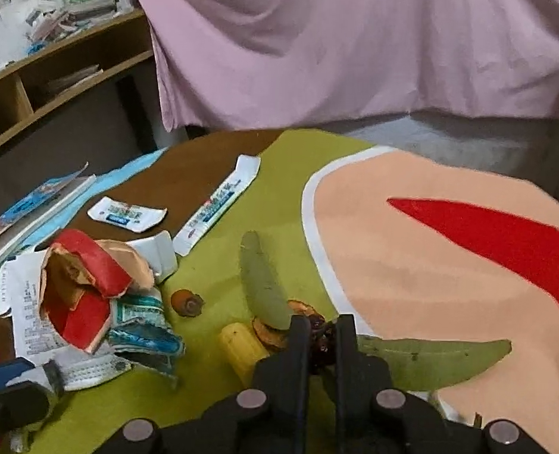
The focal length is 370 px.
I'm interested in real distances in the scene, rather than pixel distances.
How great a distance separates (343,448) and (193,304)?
117 millimetres

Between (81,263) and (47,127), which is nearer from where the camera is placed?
(81,263)

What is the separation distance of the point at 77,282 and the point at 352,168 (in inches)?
6.77

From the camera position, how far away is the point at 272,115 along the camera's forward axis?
1.04 meters

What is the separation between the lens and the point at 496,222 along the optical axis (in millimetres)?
166

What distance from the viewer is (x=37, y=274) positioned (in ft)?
0.57

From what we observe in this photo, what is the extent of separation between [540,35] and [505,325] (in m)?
0.85

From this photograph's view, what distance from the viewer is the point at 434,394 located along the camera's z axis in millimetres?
106

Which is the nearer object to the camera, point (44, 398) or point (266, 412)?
point (266, 412)

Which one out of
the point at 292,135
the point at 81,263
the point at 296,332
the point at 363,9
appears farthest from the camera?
the point at 363,9

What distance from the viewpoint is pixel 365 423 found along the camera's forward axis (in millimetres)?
70

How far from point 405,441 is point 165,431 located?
5.2cm

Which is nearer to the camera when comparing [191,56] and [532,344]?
[532,344]

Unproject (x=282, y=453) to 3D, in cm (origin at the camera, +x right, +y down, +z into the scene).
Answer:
(0.0, 4.5, 6.3)

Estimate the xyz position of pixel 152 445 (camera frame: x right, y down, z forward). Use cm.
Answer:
(-2.7, 4.4, 6.2)

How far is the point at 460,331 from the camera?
122 mm

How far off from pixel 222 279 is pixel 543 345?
0.492ft

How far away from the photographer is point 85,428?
0.12 metres

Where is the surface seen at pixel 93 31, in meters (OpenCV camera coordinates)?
(-0.496, -0.505, 0.765)

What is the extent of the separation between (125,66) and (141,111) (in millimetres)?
414

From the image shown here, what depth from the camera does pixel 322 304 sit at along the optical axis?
154 millimetres

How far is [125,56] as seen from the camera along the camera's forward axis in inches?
38.85

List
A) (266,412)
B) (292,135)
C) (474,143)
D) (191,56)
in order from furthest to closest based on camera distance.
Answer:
(191,56)
(474,143)
(292,135)
(266,412)
